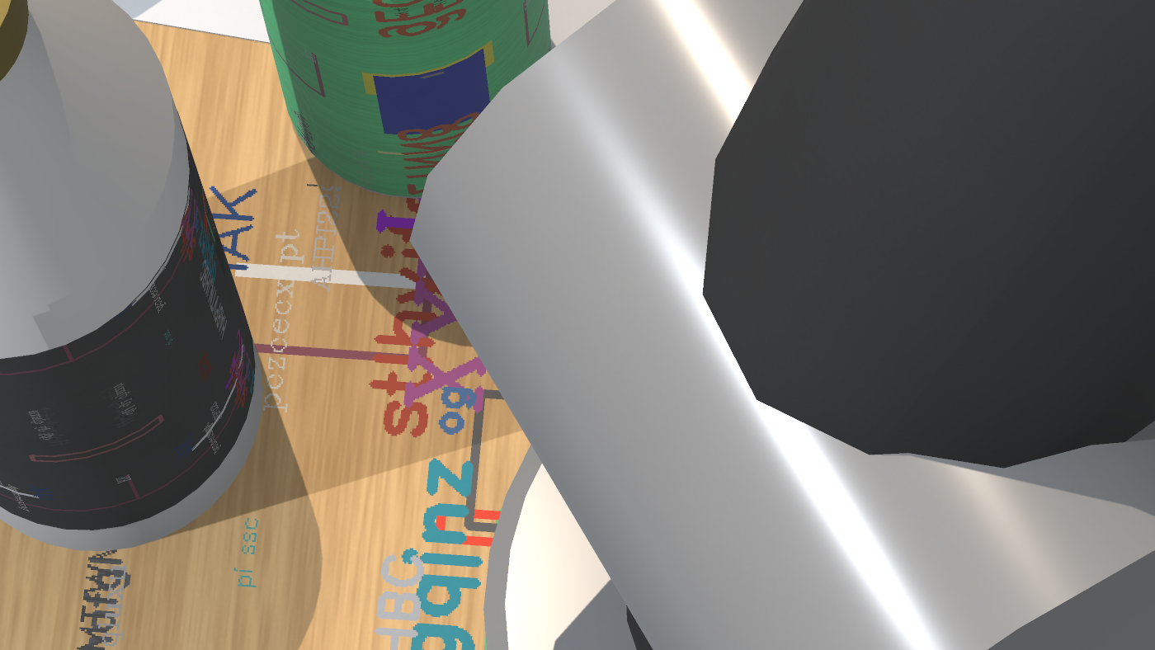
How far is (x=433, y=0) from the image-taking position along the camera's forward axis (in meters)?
0.646

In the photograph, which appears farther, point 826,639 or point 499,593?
point 499,593

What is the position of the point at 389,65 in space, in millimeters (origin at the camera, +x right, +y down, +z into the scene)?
(-33, -46, 670)

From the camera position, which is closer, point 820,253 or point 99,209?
point 820,253

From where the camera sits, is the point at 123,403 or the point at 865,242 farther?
the point at 123,403

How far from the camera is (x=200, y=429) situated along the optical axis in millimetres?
681

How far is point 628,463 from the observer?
0.519 meters

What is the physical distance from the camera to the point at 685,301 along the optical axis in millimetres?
510

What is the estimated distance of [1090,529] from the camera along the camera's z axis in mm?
491

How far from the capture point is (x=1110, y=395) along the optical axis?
1.577 feet

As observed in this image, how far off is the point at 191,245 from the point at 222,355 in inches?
2.00

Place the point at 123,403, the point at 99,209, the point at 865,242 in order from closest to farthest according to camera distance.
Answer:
the point at 865,242
the point at 99,209
the point at 123,403

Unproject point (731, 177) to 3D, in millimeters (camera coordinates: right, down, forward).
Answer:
(20, -20, 502)

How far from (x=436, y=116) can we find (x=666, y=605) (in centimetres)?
19.2

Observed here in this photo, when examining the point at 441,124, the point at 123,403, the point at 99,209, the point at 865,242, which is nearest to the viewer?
the point at 865,242

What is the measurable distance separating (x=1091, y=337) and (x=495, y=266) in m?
0.100

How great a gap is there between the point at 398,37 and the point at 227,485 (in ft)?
0.349

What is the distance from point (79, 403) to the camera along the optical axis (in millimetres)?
634

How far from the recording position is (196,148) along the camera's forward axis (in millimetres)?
742

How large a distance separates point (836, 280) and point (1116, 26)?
0.071 m

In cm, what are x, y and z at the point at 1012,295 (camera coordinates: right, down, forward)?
(5.3, -0.4, 46.0)

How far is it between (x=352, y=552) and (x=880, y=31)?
11.22 inches

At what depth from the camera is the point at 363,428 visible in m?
0.723
